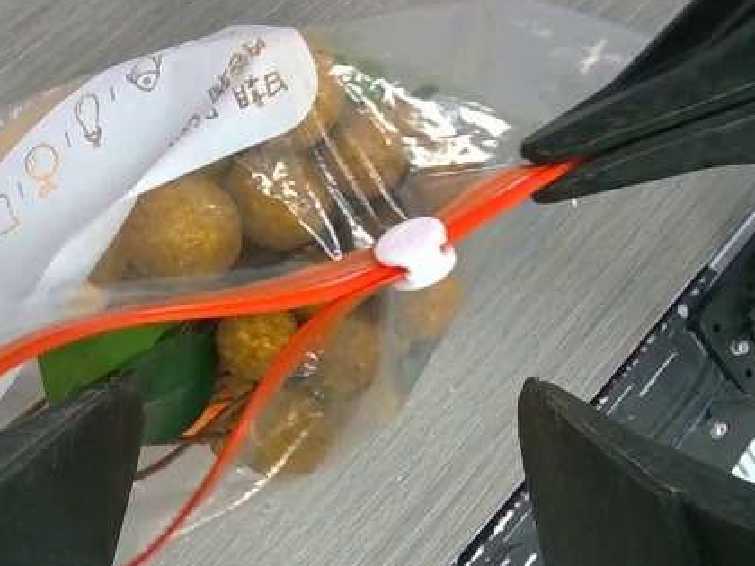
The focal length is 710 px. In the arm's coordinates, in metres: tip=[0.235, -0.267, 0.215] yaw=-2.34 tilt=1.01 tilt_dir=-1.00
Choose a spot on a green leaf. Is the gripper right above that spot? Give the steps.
Green leaf: pixel (177, 369)
Where the gripper would land: (295, 386)
Gap right in the picture ≈ -0.029 m
Gap up in the picture ≈ 0.004 m
Picture right, in the arm's axes = (cos(yaw), sin(yaw)) = (cos(-2.34), sin(-2.34)) = (-0.696, -0.718)
Picture up, in the arm's axes = (-sin(yaw), cos(yaw)) = (0.718, -0.696)
Move = gap right * picture right + gap up * picture up = -0.029 * (-0.696, -0.718) + 0.004 * (0.718, -0.696) = (0.023, 0.018) m
Target = tip + move = (0.235, -0.267) + (0.023, 0.018) = (0.258, -0.249) m
Length of the move = sqrt(0.023^2 + 0.018^2) = 0.029 m
Lined up (within 0.02 m)? 0.029 >= 0.02, so no
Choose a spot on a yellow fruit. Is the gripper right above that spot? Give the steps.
Yellow fruit: pixel (184, 225)
Where the gripper would land: (295, 386)
Gap right in the picture ≈ -0.029 m
Gap up in the picture ≈ 0.036 m
Picture right, in the arm's axes = (cos(yaw), sin(yaw)) = (cos(-2.34), sin(-2.34)) = (-0.696, -0.718)
Picture up, in the arm's axes = (-sin(yaw), cos(yaw)) = (0.718, -0.696)
Move = gap right * picture right + gap up * picture up = -0.029 * (-0.696, -0.718) + 0.036 * (0.718, -0.696) = (0.046, -0.004) m
Target = tip + move = (0.235, -0.267) + (0.046, -0.004) = (0.281, -0.271) m
Length of the move = sqrt(0.046^2 + (-0.004)^2) = 0.046 m
Lined up (within 0.02 m)? 0.046 >= 0.02, so no
